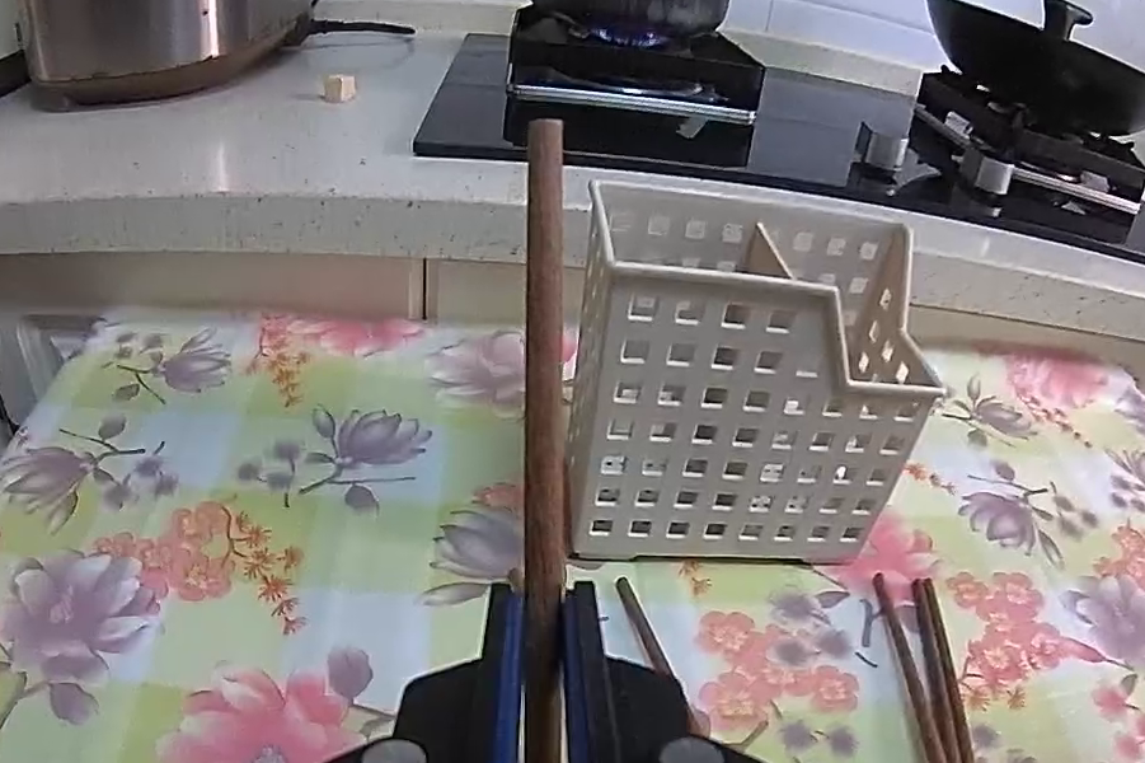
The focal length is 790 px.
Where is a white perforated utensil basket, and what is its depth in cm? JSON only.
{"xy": [747, 415], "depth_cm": 29.9}
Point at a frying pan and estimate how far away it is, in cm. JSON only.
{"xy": [1079, 88], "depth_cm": 57.0}
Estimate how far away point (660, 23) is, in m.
0.586
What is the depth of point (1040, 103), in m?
0.610
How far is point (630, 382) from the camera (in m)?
0.289
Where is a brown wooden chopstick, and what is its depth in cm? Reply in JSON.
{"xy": [938, 754], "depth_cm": 27.1}
